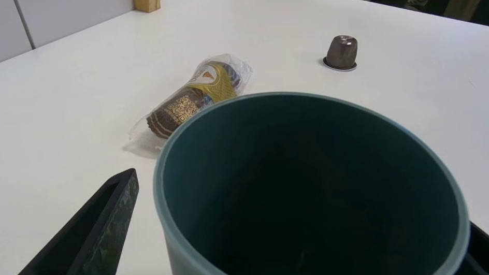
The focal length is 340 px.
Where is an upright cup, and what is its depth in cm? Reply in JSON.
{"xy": [309, 226], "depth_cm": 12.5}
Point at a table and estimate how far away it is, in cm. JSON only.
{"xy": [3, 153], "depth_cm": 23.2}
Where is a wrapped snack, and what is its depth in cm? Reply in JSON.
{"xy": [191, 99], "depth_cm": 23.1}
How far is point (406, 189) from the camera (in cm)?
8.7
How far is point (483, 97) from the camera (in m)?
0.318
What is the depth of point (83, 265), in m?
0.077
